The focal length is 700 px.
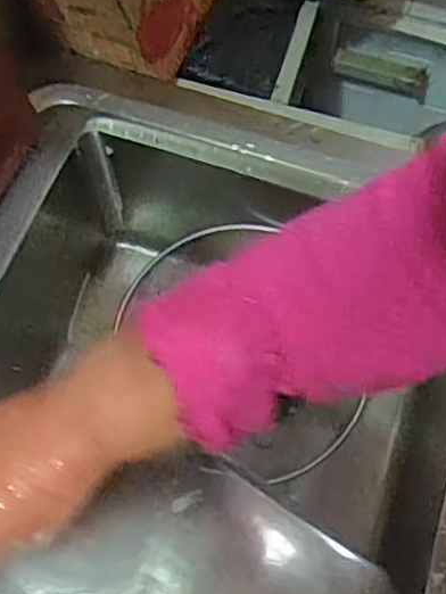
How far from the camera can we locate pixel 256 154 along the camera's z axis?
658mm

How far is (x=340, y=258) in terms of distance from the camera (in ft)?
1.05

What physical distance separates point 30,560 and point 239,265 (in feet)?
0.59

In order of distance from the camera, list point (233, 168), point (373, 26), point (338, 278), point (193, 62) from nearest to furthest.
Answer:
point (338, 278) < point (233, 168) < point (193, 62) < point (373, 26)

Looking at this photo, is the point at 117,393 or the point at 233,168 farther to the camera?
the point at 233,168

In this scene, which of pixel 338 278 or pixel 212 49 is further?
pixel 212 49

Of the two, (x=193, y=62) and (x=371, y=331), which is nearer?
(x=371, y=331)

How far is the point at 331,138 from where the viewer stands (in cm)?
66.5

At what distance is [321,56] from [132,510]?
0.81 metres

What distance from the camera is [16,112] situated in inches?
25.51

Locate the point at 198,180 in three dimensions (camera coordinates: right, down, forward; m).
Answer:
(-0.024, -0.116, 0.695)

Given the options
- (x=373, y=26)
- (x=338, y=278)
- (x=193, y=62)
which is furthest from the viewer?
(x=373, y=26)

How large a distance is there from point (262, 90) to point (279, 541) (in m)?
0.49

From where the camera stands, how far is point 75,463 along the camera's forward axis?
347mm

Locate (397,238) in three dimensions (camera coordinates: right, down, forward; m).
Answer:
(0.079, -0.027, 0.316)

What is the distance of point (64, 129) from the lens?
668 mm

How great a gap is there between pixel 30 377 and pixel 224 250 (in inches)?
10.04

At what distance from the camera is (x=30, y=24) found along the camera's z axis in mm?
651

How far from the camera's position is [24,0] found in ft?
2.10

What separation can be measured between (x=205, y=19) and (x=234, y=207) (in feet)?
0.66

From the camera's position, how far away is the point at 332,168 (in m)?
0.65

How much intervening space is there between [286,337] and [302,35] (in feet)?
1.85

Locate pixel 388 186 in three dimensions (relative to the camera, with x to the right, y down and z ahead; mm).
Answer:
(77, -52, 323)
